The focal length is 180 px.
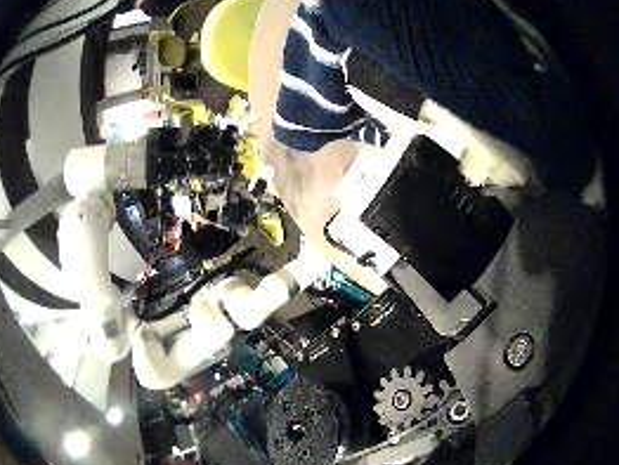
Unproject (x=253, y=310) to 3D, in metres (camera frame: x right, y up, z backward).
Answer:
(-0.137, -0.201, -0.418)

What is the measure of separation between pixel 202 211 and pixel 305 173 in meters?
1.49

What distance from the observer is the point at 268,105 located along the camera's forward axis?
1.328 ft

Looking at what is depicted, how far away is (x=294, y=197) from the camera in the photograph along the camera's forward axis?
48.7 cm

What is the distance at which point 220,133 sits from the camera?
0.23m

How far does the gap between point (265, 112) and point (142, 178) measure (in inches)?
15.12

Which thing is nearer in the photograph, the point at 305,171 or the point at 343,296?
the point at 305,171

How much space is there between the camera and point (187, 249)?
1296 mm

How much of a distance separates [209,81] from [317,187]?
2956 mm

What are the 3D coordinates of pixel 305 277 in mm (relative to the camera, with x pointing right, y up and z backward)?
(-9, -137, -536)

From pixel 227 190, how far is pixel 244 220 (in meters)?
0.06

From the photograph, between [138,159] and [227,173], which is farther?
[227,173]

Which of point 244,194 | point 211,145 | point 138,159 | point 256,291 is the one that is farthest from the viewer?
point 256,291

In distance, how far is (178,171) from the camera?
0.19 metres

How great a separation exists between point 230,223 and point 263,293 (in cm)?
24.7

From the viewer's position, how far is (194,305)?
390mm

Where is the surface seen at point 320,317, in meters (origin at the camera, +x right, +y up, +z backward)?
(0.042, -0.284, -0.569)

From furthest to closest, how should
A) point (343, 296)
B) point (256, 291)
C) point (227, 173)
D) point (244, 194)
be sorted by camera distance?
point (343, 296) > point (256, 291) > point (244, 194) > point (227, 173)

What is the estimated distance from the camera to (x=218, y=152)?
22.6 cm

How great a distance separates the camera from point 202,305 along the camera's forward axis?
0.39m

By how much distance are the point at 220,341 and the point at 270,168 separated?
426 millimetres

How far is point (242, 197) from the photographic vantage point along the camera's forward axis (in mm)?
299

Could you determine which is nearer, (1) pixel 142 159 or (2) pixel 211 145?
(1) pixel 142 159
